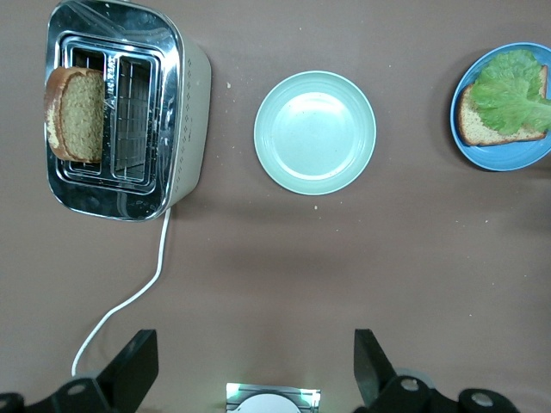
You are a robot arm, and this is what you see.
**Question:** To approach the toaster from its side facing toward the gripper, should you come in from the right or left, in the camera's view?
A) right
B) left
**Answer:** A

**Question:** In an unaltered print of this photo, which half, right or left, should you tell a friend to check for the toaster?
A) left
B) right
**Answer:** A

